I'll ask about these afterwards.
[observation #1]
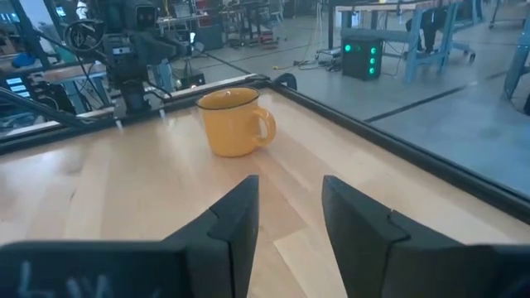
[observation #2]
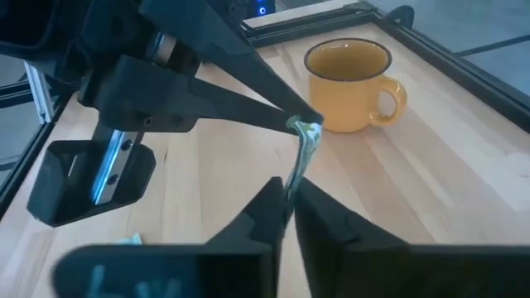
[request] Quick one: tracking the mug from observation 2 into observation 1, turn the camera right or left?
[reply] Left
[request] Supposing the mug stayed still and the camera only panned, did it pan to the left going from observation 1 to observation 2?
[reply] Yes
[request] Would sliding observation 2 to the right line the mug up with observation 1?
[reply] No
